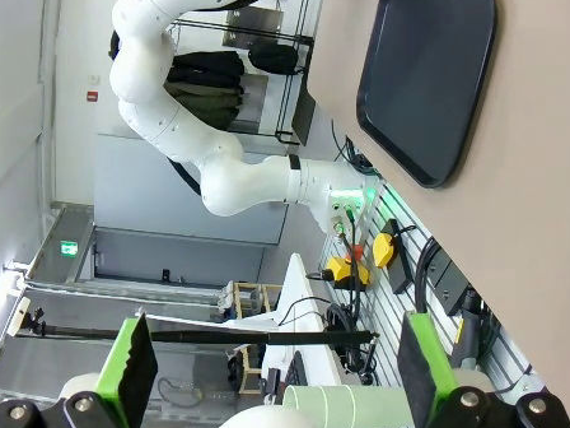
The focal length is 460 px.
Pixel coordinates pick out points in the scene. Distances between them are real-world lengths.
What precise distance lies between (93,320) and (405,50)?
134.75 inches

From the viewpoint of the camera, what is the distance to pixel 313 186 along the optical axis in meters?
1.053

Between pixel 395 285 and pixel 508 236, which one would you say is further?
pixel 395 285

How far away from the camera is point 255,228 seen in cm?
462.4

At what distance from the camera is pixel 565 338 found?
32.2cm

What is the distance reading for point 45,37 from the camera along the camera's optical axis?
3.469m

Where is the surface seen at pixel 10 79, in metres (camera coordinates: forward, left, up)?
(2.977, 2.098, 1.020)

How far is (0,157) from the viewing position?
9.574 ft

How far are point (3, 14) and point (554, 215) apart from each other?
3.454 m

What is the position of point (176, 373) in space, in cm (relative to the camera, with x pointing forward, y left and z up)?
(356.5, 88.5, -132.5)

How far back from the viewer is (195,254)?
198.94 inches

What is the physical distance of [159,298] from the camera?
13.017 feet

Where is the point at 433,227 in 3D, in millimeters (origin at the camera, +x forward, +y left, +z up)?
(546, -183, -17)

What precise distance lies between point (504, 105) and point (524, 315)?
0.685 ft

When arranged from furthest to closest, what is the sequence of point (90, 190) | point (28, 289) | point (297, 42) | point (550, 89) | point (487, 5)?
point (90, 190) > point (297, 42) > point (28, 289) > point (487, 5) > point (550, 89)

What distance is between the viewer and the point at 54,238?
4392 mm

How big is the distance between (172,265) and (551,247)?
497.8cm

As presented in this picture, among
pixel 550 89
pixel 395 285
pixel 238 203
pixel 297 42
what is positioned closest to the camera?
pixel 550 89

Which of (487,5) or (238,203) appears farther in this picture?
(238,203)

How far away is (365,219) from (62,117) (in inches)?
156.02

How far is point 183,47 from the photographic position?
397.0 centimetres

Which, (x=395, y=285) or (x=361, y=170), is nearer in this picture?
(x=395, y=285)

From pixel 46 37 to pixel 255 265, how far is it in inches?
130.15
